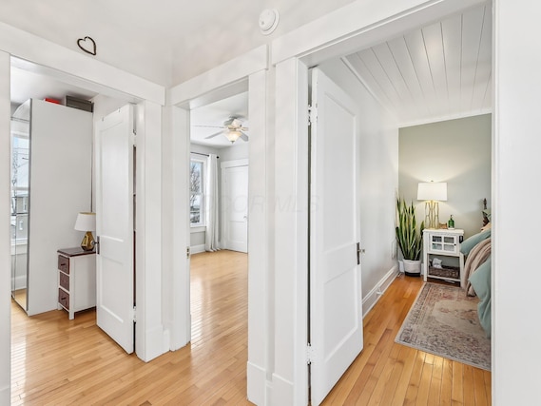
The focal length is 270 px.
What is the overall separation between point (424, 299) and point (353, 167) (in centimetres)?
228

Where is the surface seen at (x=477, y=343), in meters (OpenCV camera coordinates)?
(1.75, 1.19, 2.40)

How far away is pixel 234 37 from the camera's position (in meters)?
1.79

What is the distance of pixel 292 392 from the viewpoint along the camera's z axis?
149 centimetres

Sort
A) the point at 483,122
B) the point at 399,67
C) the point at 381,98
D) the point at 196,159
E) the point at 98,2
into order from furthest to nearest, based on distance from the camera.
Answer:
the point at 196,159 → the point at 483,122 → the point at 381,98 → the point at 399,67 → the point at 98,2

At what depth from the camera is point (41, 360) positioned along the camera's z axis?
2017mm

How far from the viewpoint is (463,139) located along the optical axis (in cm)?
426

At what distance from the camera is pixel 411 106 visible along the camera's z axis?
3.89 m

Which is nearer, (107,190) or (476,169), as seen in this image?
(107,190)

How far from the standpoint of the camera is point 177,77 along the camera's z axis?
2.16 meters

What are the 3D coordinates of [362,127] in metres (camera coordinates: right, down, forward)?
(0.97, -0.80, 2.95)

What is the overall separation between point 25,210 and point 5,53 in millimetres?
2360

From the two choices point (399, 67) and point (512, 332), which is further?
point (399, 67)

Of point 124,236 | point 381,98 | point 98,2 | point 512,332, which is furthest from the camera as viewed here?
point 381,98

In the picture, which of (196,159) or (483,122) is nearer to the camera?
(483,122)

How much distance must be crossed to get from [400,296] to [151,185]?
3.21 metres

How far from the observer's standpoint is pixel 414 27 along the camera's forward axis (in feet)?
4.22

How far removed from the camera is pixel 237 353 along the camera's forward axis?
2205 mm

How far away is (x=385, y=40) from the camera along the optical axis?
1.40m

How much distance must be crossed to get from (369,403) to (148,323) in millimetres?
1597

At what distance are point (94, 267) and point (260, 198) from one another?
2403 millimetres

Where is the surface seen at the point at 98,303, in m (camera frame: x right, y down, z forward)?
(-1.64, 0.96, 2.52)

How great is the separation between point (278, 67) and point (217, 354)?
2.14 metres
